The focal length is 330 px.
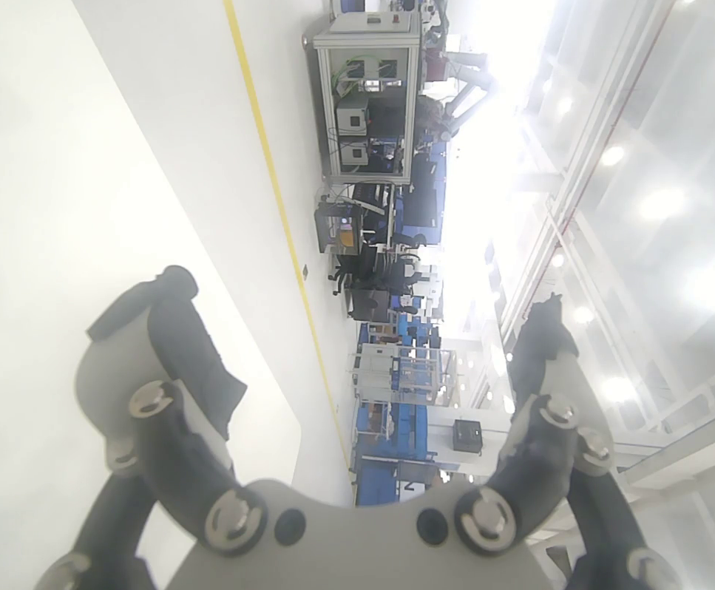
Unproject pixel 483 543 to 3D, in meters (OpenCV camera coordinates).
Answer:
(0.023, 0.045, 0.060)

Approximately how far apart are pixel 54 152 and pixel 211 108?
148.7cm

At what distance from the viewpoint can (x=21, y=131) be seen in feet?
0.858

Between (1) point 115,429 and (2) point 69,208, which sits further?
(2) point 69,208

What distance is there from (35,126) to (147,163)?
0.119 m

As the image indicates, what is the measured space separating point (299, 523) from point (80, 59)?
432 mm

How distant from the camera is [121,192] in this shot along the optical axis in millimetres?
351

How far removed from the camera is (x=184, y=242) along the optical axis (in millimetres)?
448

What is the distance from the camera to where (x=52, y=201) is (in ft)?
0.934

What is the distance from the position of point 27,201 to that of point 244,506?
0.329m

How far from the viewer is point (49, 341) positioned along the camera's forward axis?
11.18 inches

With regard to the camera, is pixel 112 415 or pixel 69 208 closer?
pixel 112 415

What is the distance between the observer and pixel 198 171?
1484 mm

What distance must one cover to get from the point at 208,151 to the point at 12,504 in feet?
5.157

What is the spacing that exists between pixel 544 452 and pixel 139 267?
41.8cm

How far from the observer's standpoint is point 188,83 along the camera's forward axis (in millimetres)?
1365

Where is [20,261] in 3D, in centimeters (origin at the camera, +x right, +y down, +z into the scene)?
(-25.7, -2.6, 26.2)

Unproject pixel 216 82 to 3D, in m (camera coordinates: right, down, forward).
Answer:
(-0.647, -0.979, 1.535)

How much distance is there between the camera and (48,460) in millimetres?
282

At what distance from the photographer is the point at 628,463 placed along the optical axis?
4.102 meters
